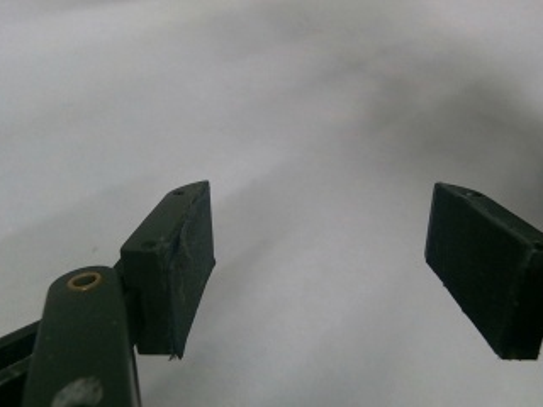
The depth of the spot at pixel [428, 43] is 27.5 centimeters.
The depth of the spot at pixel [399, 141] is 21.4 centimeters.
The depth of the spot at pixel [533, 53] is 32.8 centimeters.
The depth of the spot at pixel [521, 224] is 7.4 centimeters.
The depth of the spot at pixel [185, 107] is 17.4 centimeters.
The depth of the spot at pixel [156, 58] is 18.2 centimeters.
